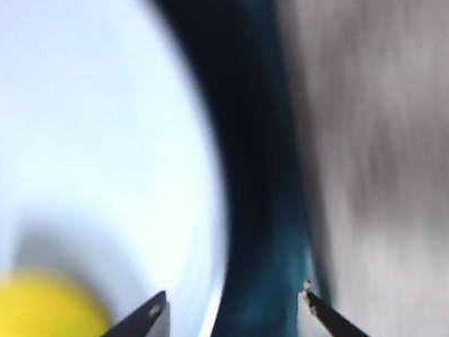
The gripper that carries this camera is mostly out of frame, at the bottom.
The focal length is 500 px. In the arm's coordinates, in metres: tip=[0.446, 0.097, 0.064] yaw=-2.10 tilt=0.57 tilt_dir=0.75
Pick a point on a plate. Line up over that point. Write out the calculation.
Plate: pixel (37, 108)
Where the gripper would land: (306, 279)
Gap right in the picture ~ -0.102 m
Gap up in the picture ~ 0.050 m
Picture right, in the arm's axes = (cos(yaw), sin(yaw)) = (cos(-2.10), sin(-2.10)) = (-0.505, -0.863)
Picture up, in the arm's axes = (-sin(yaw), cos(yaw)) = (0.863, -0.505)
Move = gap right * picture right + gap up * picture up = -0.102 * (-0.505, -0.863) + 0.050 * (0.863, -0.505) = (0.095, 0.063) m
New position = tip + move = (0.446, 0.097) + (0.095, 0.063) = (0.541, 0.160) m
Distance to move = sqrt(0.095**2 + 0.063**2) = 0.114 m
Lined up before moving (within 0.02 m)? 0.114 >= 0.02, so no
